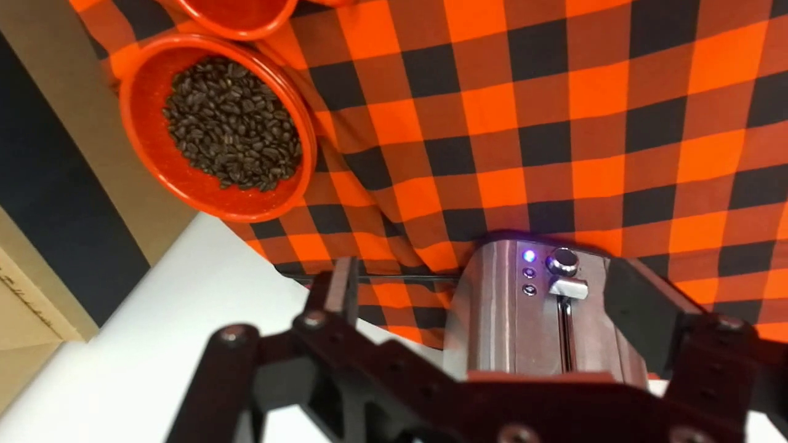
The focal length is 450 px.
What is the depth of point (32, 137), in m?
0.717
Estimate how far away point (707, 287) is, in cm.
43.4
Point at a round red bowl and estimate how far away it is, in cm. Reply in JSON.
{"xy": [145, 126], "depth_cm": 39.2}
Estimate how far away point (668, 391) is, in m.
0.086
